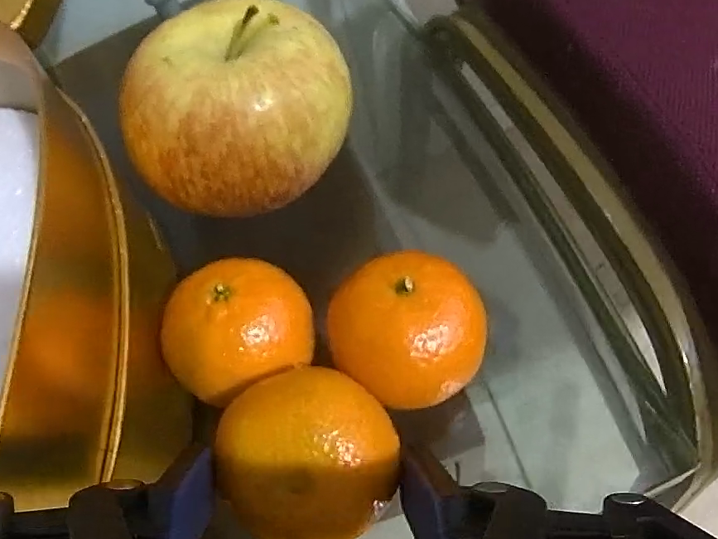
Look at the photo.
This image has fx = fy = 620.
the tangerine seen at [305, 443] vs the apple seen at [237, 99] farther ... the apple
